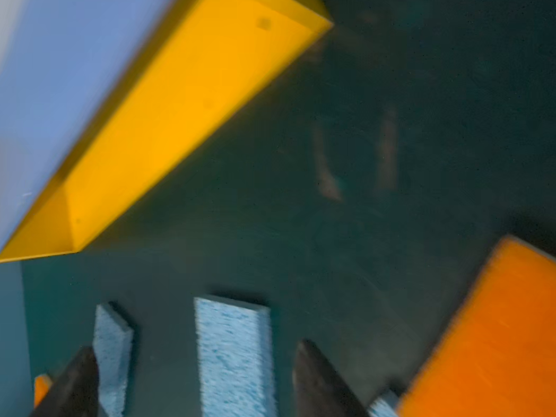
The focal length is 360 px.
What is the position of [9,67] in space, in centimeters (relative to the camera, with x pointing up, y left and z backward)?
(16.5, 33.6, -36.9)

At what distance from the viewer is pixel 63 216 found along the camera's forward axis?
53.8 centimetres

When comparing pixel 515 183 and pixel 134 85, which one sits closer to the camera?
pixel 515 183

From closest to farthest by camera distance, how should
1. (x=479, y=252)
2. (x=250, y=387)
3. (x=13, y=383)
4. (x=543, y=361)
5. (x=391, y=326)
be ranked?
(x=543, y=361), (x=479, y=252), (x=391, y=326), (x=250, y=387), (x=13, y=383)

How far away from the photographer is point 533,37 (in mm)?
217

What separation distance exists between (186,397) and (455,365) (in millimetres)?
273

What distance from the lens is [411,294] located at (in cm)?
26.1

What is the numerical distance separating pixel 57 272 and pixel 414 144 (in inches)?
25.25

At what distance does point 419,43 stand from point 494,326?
15.6 cm

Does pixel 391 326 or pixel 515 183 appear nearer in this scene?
pixel 515 183

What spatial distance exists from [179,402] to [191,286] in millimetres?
123

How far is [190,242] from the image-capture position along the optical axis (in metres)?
0.39

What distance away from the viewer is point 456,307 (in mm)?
249

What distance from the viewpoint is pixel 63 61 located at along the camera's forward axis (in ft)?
0.86

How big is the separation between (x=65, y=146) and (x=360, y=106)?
241mm

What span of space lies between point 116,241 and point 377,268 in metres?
0.36

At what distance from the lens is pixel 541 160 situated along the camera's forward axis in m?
0.22

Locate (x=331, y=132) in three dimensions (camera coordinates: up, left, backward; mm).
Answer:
(55, -37, -283)

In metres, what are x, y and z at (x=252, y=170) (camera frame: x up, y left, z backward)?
(0.034, 0.025, -0.329)

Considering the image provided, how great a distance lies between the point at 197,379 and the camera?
1.261ft

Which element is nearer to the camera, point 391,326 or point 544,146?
point 544,146

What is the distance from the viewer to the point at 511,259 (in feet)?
0.71

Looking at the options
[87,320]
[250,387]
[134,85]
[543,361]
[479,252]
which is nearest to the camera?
[543,361]
